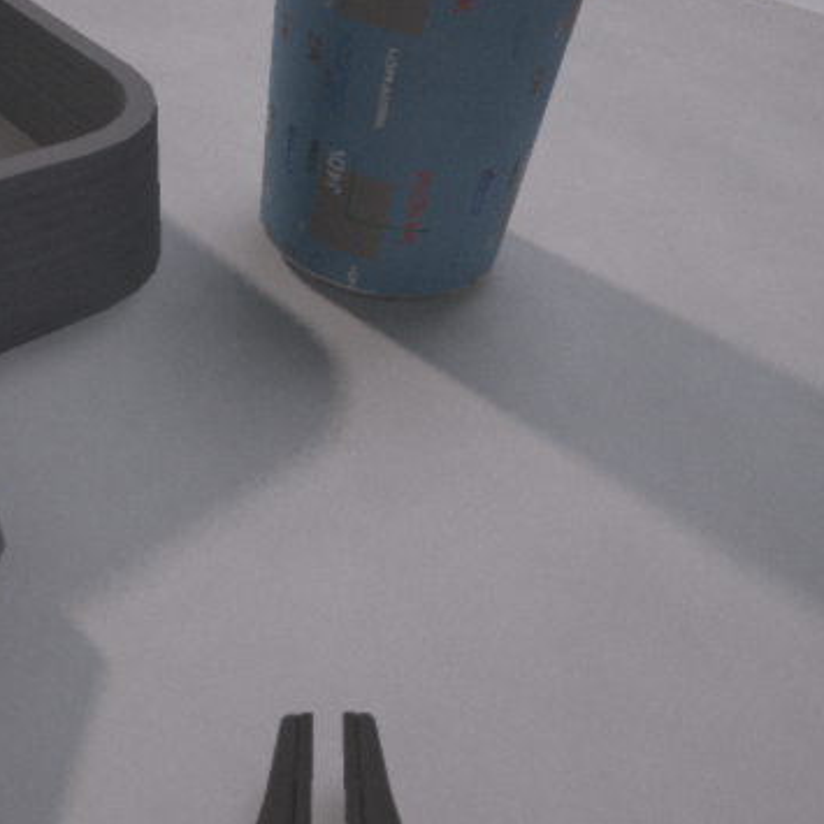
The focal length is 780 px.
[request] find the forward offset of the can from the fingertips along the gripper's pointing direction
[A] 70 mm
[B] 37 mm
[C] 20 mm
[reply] [A] 70 mm
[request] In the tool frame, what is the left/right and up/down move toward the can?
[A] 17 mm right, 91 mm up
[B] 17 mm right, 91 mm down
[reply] [A] 17 mm right, 91 mm up
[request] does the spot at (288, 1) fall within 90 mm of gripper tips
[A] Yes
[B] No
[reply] [B] No
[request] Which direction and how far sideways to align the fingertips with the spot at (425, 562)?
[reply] 18 mm right.
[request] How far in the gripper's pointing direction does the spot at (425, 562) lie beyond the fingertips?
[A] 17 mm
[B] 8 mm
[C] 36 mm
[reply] [C] 36 mm
